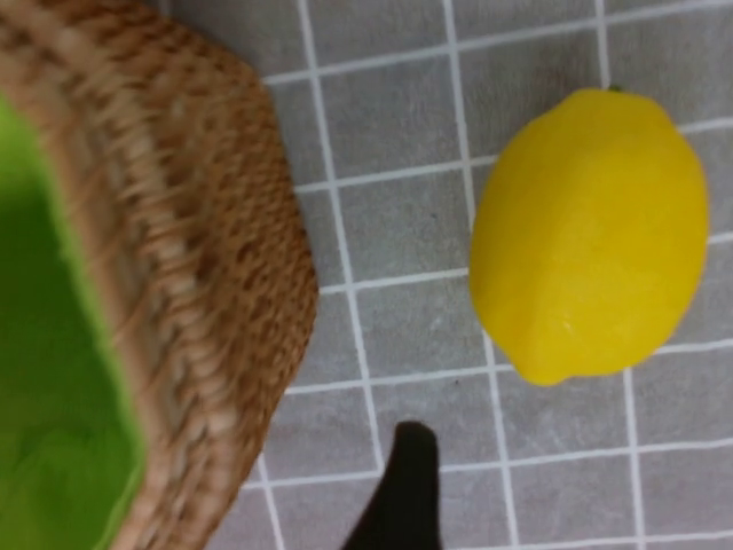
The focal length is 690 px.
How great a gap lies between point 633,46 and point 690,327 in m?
0.100

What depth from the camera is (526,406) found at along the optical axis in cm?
26.5

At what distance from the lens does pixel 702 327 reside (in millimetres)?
251

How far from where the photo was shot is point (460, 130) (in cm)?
23.3

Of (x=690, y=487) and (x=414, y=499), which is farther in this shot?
(x=690, y=487)

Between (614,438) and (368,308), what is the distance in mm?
106

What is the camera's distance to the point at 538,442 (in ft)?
0.882

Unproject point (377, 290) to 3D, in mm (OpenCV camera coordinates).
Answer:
(5, 0, 254)

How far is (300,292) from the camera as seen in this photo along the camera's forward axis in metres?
0.228

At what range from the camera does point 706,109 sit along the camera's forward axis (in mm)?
227

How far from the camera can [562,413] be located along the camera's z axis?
264 millimetres

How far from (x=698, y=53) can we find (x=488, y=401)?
0.453ft

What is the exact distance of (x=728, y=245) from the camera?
0.241 m

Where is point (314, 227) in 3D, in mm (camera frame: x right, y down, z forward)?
(-18, -22, 247)

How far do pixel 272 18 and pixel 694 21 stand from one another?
0.133m

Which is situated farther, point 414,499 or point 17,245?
point 17,245

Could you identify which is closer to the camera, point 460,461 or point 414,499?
point 414,499

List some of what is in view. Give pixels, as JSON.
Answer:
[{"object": "fruit", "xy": [589, 235]}]
